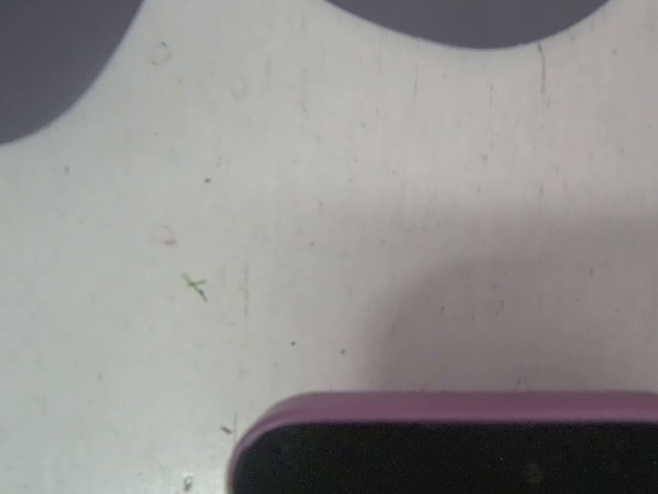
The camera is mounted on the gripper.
i need the depth for the surface at 636,342
a: 1.9 centimeters
b: 8.2 centimeters
c: 3.9 centimeters
b
Ranking the surface at 72,258 and the surface at 434,469 by distance from the camera, which comes out farther?
a: the surface at 72,258
b: the surface at 434,469
a
Is the surface at 251,216 out past 20 centimeters from the camera?
a: Yes
b: No
b
What's the as-the-crow-flies distance from the surface at 186,430 to the surface at 100,434 (centimetres)?
1.8 centimeters
How far from the camera would you say the surface at 100,434 is?
a: 37.8 centimeters
b: 11.6 centimeters
c: 21.0 centimeters
d: 6.4 centimeters
b
Determine whether the surface at 186,430 is positioned at a distance of less than 7.2 centimeters from the camera.
a: Yes
b: No
b
